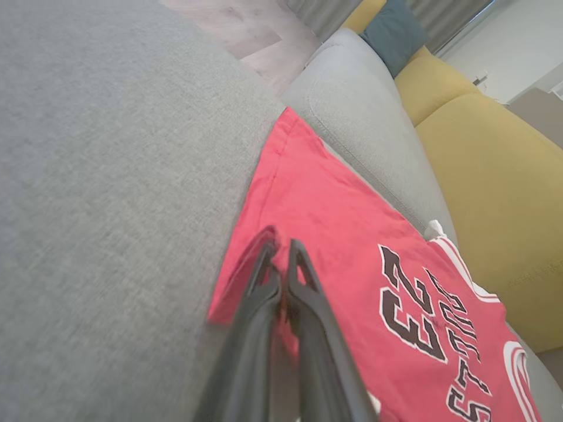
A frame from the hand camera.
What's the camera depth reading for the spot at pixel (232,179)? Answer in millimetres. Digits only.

204

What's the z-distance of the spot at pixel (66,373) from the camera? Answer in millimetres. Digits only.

96

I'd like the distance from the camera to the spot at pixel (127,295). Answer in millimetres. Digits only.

121

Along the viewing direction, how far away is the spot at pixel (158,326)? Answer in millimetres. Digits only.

122

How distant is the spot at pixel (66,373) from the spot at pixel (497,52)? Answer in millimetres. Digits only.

2801

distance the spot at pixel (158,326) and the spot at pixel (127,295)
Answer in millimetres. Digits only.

19

